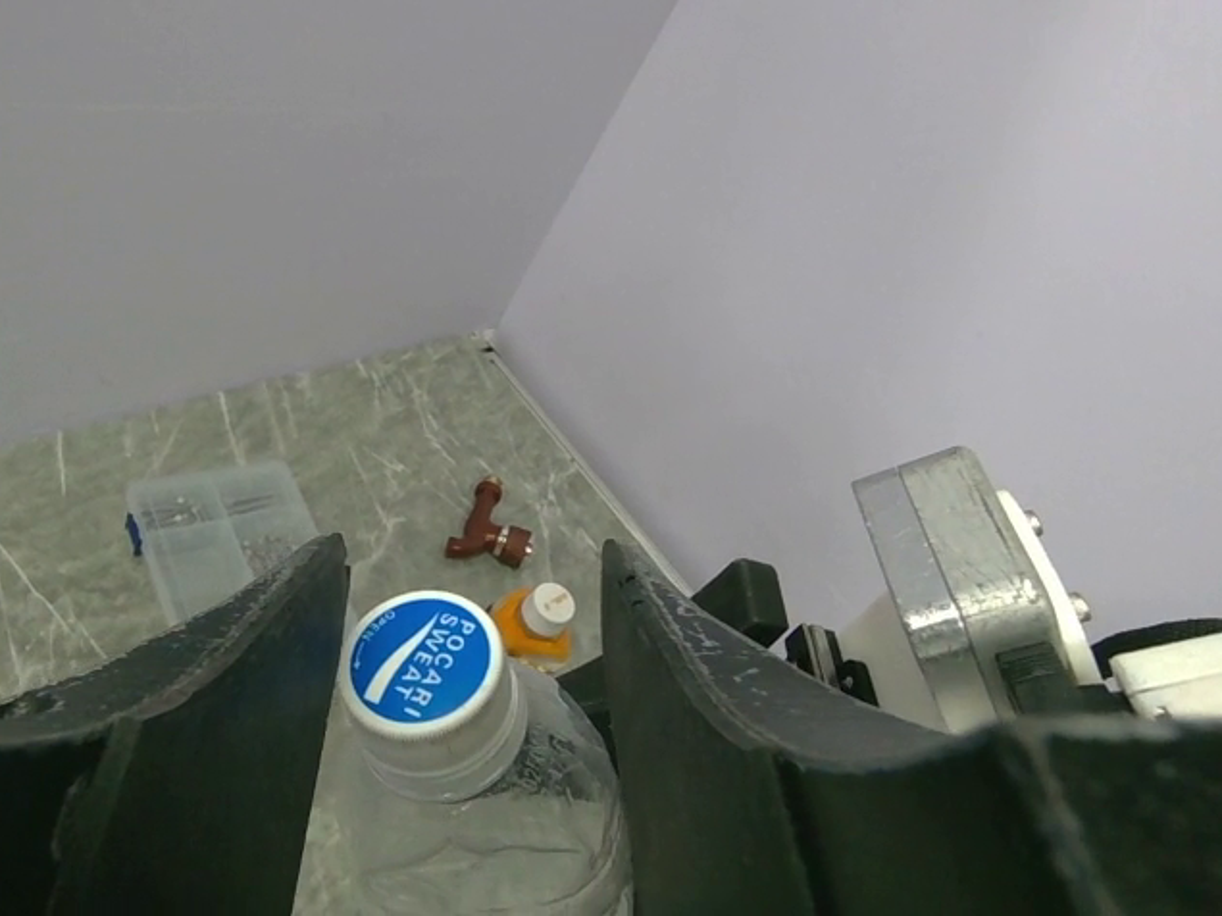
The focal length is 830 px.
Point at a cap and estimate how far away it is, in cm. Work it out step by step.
Location: (433, 699)
Edges: (390, 601), (475, 791)
Span in the image = sqrt((475 - 390)^2 + (791 - 601)^2) = 208 px
Real span ≈ 3.7 cm
Depth = focal length * real span / span in the image = 830 * 3.7 / 208 = 14.8 cm
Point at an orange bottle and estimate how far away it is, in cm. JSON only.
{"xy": [535, 612], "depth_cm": 52.4}
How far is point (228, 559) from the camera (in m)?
0.667
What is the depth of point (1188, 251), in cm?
57.1
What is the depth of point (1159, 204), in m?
0.575
